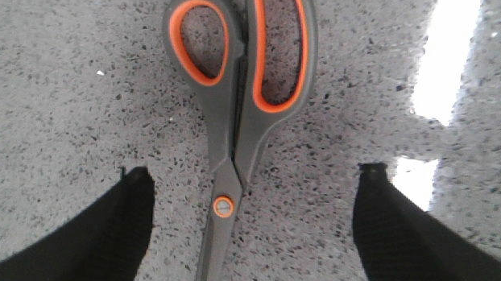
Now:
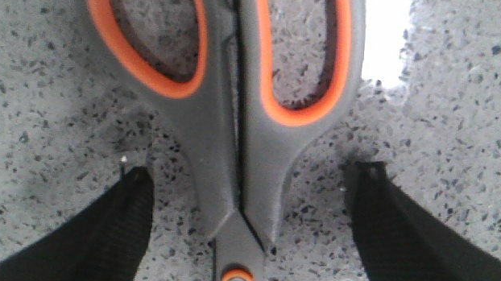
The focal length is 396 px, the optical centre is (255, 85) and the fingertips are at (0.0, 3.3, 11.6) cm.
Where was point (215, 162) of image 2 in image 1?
[221, 127]
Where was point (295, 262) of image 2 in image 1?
[262, 202]
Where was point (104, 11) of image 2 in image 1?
[176, 32]
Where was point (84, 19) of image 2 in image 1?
[165, 35]
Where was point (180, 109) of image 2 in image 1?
[207, 93]
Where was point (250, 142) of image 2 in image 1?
[243, 119]
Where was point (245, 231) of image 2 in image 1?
[232, 173]
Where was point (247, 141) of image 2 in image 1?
[241, 118]
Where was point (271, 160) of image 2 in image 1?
[253, 131]
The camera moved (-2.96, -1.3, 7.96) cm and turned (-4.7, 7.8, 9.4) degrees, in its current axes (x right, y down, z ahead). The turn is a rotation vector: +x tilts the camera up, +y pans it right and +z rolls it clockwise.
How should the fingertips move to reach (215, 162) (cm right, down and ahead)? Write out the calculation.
Same point in image 1: (221, 127)
Lens distortion: small
Without the rotation = (221, 127) rotated by (4.7, -7.8, -9.4) degrees = (171, 104)
Shift in y = 104 - 162 = -58 px
Pixels from centre = 104 - 85 = 19 px
Depth = (focal length * move down - pixels from centre * move ahead) / shift = (396 * (-1.3) - 19 * 7.96) / (-58) = (-514.8 - 151.24) / (-58) = -666.04 / (-58) = 11.5 cm
Right of the camera = (x - centre x) * depth / focal length = (215 - 255) * 11.5 / 396 = -1.2 cm
Down from the camera = (y - centre y) * depth / focal length = (162 - 85) * 11.5 / 396 = 2.2 cm
Offset = (right, down, depth) - fingertips = (-1.2, 2.2, 11.5) - (0.0, 3.3, 11.6) = (-1.2, -1.1, -0.1) cm
If I closed now, would that point be between the fingertips? yes
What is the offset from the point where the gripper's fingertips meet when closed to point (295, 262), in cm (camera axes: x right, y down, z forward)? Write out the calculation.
Same point in image 1: (262, 202)
Lens distortion: small
Without the rotation = (262, 202) rotated by (4.7, -7.8, -9.4) degrees = (225, 170)
Shift in y = 170 - 262 = -92 px
Pixels from centre = 170 - 85 = 85 px
Depth = (focal length * move down - pixels from centre * move ahead) / shift = (396 * (-1.3) - 85 * 7.96) / (-92) = (-514.8 - 676.6) / (-92) = -1191.4 / (-92) = 13.0 cm
Right of the camera = (x - centre x) * depth / focal length = (295 - 255) * 13.0 / 396 = 1.3 cm
Down from the camera = (y - centre y) * depth / focal length = (262 - 85) * 13.0 / 396 = 5.8 cm
Offset = (right, down, depth) - fingertips = (1.3, 5.8, 13.0) - (0.0, 3.3, 11.6) = (1.3, 2.5, 1.4) cm
If I closed now, would that point be between the fingertips? no
